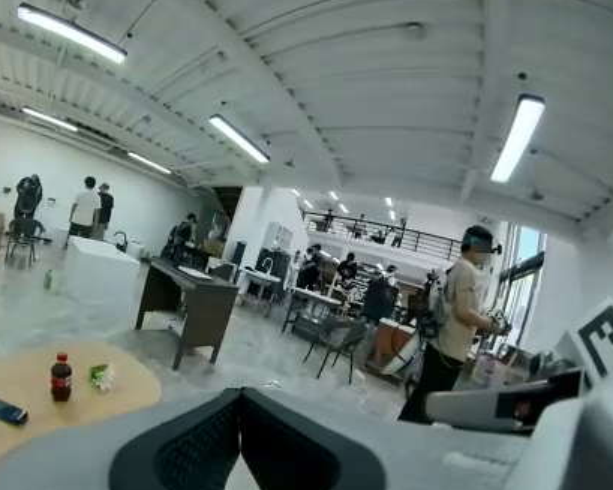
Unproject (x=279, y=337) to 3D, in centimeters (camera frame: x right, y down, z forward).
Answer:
(-36.2, 138.6, 319.7)

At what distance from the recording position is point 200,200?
526.9 centimetres

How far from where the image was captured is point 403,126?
252.6 cm

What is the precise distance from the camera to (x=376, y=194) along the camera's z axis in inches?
153.13

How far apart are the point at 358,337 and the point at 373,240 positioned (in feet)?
10.589

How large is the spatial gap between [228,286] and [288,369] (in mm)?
1227

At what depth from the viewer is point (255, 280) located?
4.412 m

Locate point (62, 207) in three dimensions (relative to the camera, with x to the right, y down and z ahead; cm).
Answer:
(-502.6, -104.1, 304.9)

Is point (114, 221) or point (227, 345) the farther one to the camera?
point (114, 221)

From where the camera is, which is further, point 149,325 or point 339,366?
point 339,366

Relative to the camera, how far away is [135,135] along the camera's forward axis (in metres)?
3.711

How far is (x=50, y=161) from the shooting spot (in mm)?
2741

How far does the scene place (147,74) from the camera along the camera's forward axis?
208.3 centimetres

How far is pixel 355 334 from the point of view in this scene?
8.351 ft

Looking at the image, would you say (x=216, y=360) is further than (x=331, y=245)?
No

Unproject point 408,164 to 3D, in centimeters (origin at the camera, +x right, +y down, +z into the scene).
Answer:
(147.6, -115.5, 325.0)

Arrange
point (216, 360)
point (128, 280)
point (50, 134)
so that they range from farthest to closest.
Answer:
point (50, 134), point (128, 280), point (216, 360)

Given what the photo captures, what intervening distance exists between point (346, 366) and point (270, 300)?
197.2cm

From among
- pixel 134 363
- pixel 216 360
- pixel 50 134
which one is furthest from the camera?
pixel 50 134

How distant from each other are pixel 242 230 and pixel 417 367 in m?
4.333

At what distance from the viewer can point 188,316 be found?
1.417 meters

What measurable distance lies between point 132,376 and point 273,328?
10.114 ft

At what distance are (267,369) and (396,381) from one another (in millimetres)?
2021
